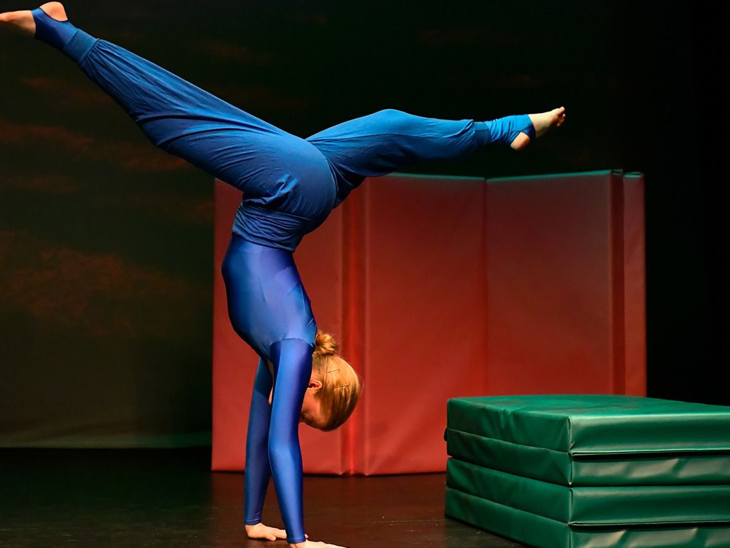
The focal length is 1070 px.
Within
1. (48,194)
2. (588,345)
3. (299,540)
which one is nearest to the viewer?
(299,540)

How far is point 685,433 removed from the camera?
9.98ft

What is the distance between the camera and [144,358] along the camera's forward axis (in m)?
6.55

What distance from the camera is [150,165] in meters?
6.60

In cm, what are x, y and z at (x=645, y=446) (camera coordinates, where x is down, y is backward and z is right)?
(49, -301, 79)

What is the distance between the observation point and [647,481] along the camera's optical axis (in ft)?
9.88

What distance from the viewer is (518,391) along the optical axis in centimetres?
507

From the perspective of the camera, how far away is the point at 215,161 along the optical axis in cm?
317

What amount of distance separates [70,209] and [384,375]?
2.56m

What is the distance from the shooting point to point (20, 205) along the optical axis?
6489 millimetres

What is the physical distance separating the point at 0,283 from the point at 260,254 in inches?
148

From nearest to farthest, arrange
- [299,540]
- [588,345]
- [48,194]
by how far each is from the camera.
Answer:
[299,540] < [588,345] < [48,194]

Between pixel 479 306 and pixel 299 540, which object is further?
pixel 479 306

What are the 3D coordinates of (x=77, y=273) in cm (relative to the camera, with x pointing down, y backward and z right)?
(0, -651, -173)

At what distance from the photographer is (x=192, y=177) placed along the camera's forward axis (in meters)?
6.65

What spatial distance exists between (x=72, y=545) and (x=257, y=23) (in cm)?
417

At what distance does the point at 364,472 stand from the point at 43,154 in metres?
2.96

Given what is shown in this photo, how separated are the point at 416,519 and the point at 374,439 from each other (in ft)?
4.22

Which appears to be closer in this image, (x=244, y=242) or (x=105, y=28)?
(x=244, y=242)

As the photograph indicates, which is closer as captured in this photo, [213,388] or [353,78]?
[213,388]

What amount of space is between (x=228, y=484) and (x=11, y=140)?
9.59 ft

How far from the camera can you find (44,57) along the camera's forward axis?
6555 millimetres

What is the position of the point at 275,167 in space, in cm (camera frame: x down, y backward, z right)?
(-31, -316, -26)
